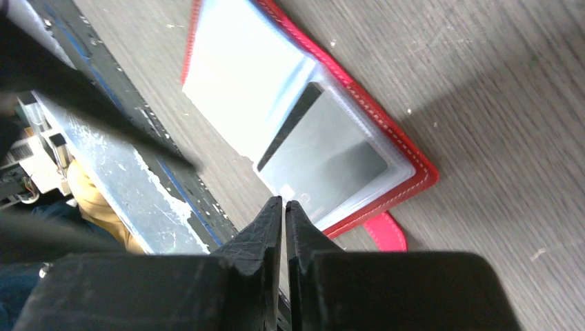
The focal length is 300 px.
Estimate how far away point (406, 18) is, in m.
0.11
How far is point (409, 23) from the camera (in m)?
0.11
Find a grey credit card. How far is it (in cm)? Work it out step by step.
Position in the image: (319, 163)
Opposite edges: (284, 122), (351, 196)
Size in pixels = sqrt((351 - 284)**2 + (196 - 122)**2) = 100 px
Actual size ~ 5.3 cm
Depth = focal length * actual size / size in pixels = 300 * 5.3 / 100 = 15.9 cm
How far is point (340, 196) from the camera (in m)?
0.16
